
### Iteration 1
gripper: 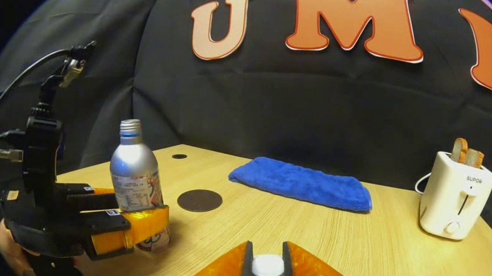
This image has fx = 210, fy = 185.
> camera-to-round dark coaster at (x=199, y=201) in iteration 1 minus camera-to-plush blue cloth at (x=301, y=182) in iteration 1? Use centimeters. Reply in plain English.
About -6.5 centimeters.
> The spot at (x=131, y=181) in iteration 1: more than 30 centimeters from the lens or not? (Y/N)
N

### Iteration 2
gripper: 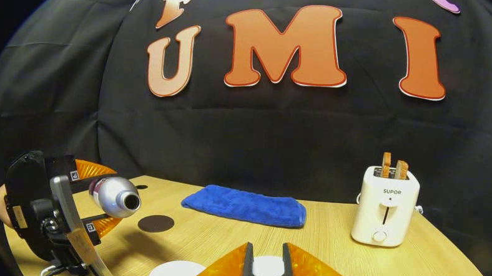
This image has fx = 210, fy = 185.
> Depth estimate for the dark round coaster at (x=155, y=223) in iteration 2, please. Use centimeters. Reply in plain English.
It's roughly 43.5 centimeters from the lens.
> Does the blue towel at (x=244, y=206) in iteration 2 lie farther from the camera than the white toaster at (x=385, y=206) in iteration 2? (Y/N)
Y
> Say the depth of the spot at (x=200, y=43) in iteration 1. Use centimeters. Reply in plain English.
Maybe 69.7 centimeters.
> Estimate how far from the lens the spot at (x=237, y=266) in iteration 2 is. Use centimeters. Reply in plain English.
Close to 10.0 centimeters.
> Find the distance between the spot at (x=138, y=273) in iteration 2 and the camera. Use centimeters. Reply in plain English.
Maybe 23.2 centimeters.
